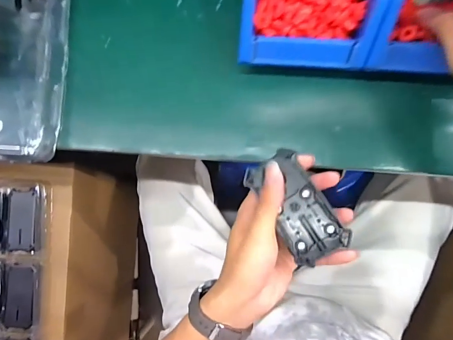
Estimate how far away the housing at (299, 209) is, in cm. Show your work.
Edge pixels: (268, 162), (328, 256)
Real size ≈ 10.3 cm
Apparent size = √((328 − 268)² + (256 − 162)²) = 112 px
Focal length ≈ 320 px
Distance from the camera = focal length × real size / apparent size = 320 × 10.3 / 112 = 29.4 cm
